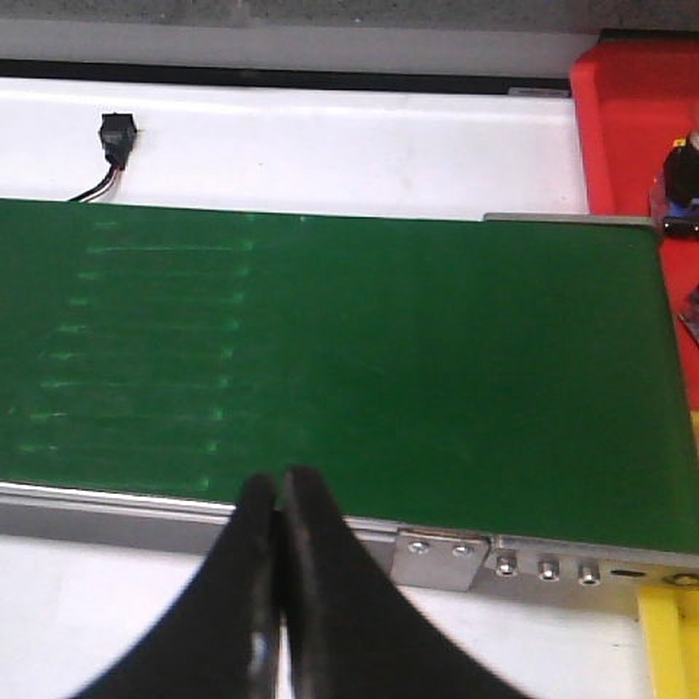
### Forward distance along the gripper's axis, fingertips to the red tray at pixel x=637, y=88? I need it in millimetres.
386

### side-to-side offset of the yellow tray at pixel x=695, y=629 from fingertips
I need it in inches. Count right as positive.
6.7

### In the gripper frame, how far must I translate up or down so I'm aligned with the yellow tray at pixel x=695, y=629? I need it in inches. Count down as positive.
5.9

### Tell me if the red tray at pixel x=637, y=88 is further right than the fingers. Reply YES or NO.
YES

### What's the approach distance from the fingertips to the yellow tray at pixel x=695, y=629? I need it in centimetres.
14.0

